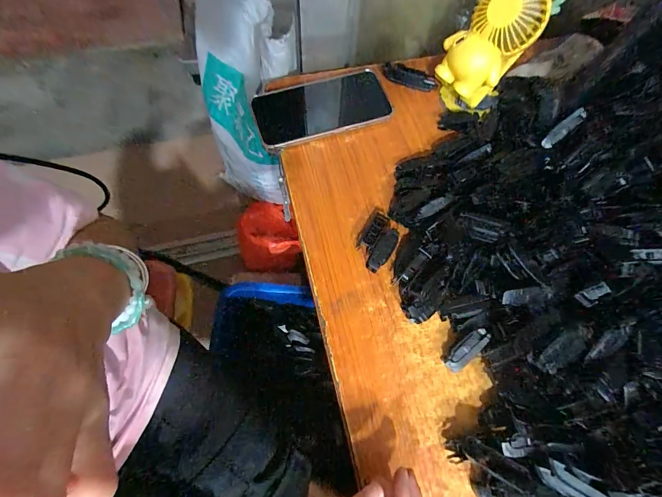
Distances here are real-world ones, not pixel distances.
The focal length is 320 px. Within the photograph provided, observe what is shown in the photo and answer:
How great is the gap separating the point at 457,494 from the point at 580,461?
99 mm

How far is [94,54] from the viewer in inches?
47.42

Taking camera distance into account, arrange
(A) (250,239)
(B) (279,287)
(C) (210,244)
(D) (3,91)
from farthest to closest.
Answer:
(D) (3,91), (C) (210,244), (A) (250,239), (B) (279,287)

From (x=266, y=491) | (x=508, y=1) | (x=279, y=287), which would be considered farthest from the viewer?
(x=279, y=287)

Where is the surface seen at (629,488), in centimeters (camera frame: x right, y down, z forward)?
(21.3, 17.1, 23.0)

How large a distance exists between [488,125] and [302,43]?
0.860ft

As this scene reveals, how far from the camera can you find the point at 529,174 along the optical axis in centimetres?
31.7

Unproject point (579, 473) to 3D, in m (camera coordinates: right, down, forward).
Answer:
(0.187, 0.170, 0.243)

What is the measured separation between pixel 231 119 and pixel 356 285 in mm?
464

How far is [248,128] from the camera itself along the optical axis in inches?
22.18

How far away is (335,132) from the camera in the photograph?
392 mm

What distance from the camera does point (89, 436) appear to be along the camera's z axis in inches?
4.61

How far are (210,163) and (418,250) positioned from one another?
3.026ft

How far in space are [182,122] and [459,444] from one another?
46.80 inches

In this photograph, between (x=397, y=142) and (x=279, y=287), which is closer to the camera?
(x=397, y=142)

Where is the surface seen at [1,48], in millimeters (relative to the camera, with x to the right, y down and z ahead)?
(-1236, -751, 1205)

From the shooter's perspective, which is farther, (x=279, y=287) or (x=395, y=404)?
(x=279, y=287)

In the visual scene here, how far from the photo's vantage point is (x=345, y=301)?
0.33 metres

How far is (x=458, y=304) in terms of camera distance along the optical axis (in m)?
0.31

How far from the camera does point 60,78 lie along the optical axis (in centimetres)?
120.2

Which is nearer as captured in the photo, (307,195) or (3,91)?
(307,195)

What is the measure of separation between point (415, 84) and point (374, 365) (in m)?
0.36

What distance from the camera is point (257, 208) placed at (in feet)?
2.85
